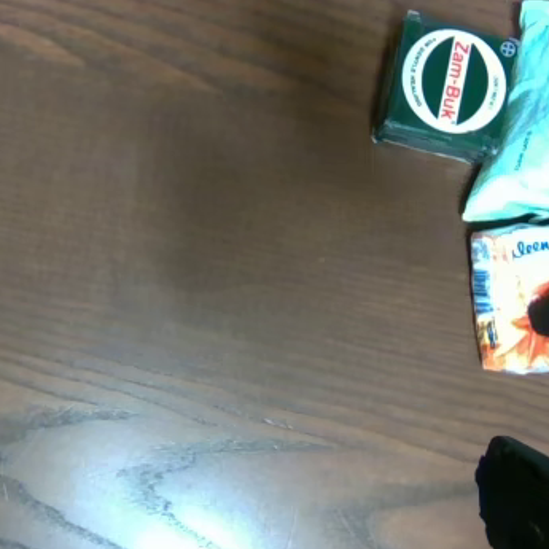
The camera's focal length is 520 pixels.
**Report fingertip-to-dark green box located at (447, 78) range. Reply in plain English.**
25.0 centimeters away.

**Report fingertip-to-black barcode located at (482, 277) range. Reply in plain English.**
22.7 centimeters away.

